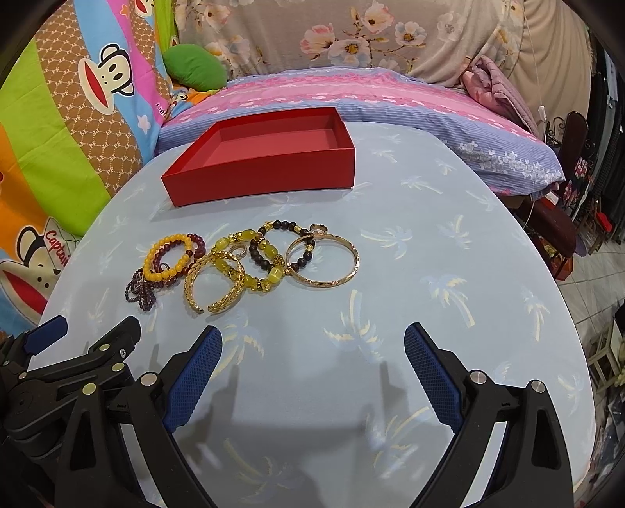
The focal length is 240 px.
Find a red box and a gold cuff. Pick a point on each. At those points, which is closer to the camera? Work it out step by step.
Red box: at (239, 143), depth ≈ 41.1 cm
Gold cuff: at (315, 235), depth ≈ 22.5 cm
Comparison: 22.5 < 41.1
Closer: gold cuff
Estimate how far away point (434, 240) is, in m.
0.217
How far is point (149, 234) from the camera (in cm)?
25.4
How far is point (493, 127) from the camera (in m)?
0.467
